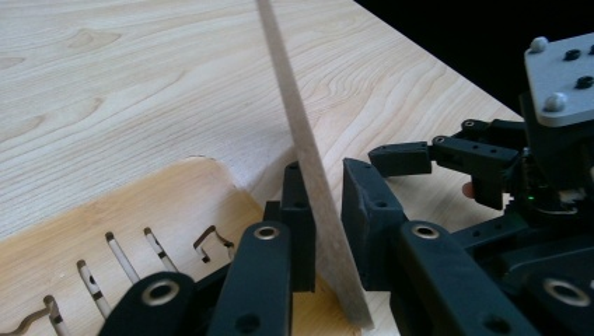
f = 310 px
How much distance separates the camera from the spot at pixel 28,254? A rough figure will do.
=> 13 centimeters
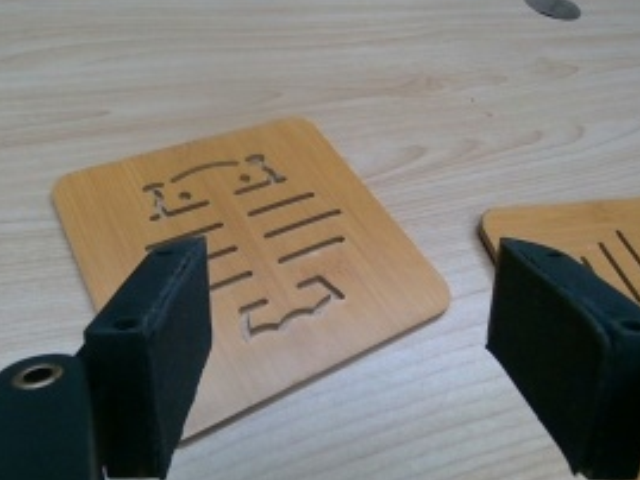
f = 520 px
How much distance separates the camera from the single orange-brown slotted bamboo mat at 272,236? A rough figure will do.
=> 23 centimeters
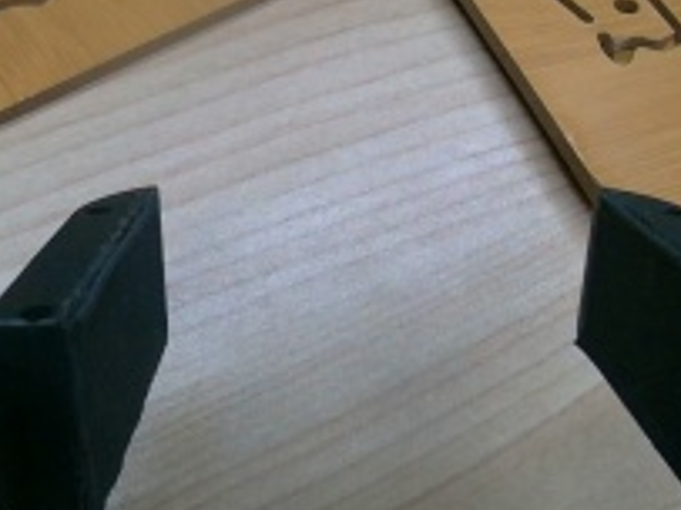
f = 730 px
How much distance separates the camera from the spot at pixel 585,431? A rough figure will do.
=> 13 centimeters
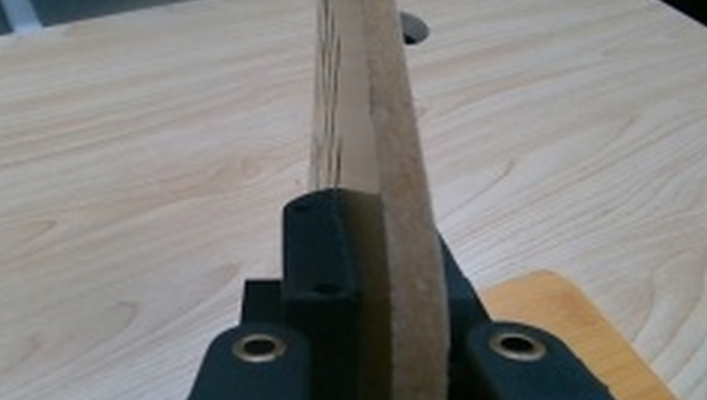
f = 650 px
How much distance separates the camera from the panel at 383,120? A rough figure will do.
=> 8 centimeters
